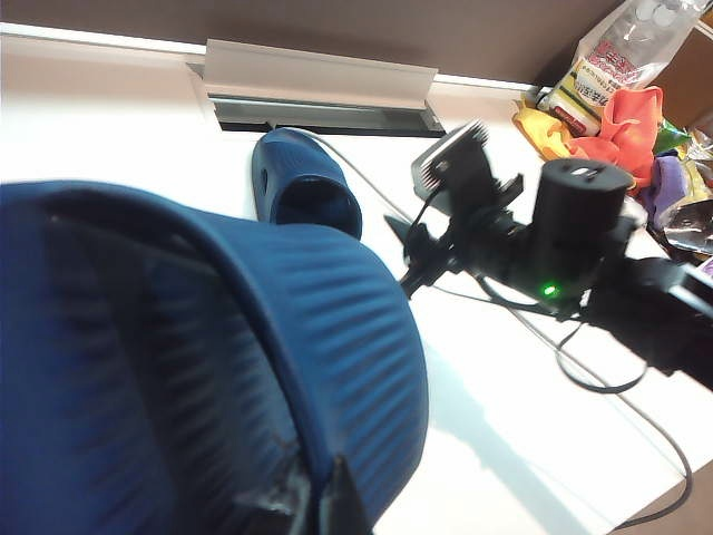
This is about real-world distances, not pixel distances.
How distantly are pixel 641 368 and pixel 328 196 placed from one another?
0.474 meters

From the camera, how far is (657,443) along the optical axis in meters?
0.610

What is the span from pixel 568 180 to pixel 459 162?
92mm

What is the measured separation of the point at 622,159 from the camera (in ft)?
2.866

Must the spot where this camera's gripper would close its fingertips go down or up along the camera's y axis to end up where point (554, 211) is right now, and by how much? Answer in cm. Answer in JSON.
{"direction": "up", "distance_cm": 7.8}

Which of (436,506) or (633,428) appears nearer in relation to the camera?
(436,506)

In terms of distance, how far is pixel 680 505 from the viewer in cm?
59.8

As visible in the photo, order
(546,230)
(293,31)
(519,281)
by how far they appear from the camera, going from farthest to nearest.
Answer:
1. (293,31)
2. (519,281)
3. (546,230)

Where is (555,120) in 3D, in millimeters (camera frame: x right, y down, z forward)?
(338, -264, 907)

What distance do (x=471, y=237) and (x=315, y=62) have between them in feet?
1.354

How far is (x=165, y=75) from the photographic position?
637 millimetres

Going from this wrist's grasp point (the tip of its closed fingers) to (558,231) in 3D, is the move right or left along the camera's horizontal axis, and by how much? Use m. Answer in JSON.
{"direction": "right", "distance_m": 0.146}

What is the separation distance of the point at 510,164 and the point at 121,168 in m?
0.590

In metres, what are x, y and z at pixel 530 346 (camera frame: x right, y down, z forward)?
(0.201, 0.094, 0.620)

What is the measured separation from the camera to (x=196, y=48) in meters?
0.658

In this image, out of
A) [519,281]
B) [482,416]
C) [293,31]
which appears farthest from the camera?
[293,31]

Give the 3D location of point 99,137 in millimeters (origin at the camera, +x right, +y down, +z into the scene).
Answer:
(-284, -140, 542)

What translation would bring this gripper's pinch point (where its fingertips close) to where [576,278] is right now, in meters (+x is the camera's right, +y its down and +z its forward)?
(0.163, -0.031, 0.276)

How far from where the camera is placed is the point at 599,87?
88.3 cm

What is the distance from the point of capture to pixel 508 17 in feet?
2.681

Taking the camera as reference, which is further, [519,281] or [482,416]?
[482,416]

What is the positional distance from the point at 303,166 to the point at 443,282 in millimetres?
223

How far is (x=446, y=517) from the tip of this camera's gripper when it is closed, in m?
0.410

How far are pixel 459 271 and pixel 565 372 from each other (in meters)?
0.256

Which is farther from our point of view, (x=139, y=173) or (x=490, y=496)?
(x=139, y=173)

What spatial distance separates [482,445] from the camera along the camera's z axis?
0.511 metres

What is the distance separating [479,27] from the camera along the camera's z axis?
0.814 metres
